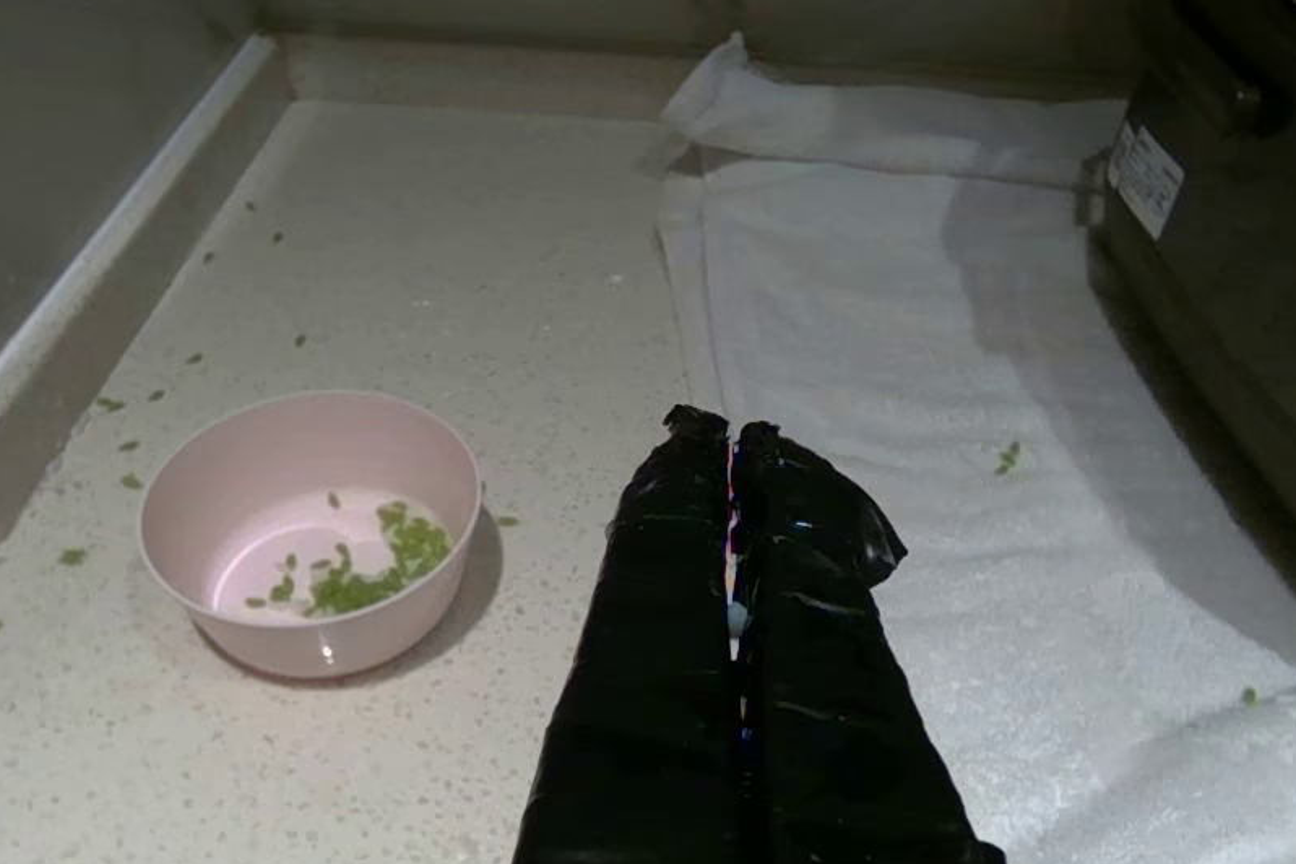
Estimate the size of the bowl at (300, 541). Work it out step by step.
True span ≈ 11.9 cm
Edges: (200, 627), (442, 422)
Span in pixels = √((442 − 200)² + (627 − 422)²) = 317 px
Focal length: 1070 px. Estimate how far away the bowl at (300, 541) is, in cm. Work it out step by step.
Distance = focal length × true span ÷ span in pixels = 1070 × 11.9 ÷ 317 = 40.2 cm
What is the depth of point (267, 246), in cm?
57.0
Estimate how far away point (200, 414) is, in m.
0.473
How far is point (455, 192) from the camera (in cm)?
61.5
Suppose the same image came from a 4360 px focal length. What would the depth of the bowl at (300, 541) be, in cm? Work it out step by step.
Distance = focal length × true span ÷ span in pixels = 4360 × 11.9 ÷ 317 = 163.7 cm
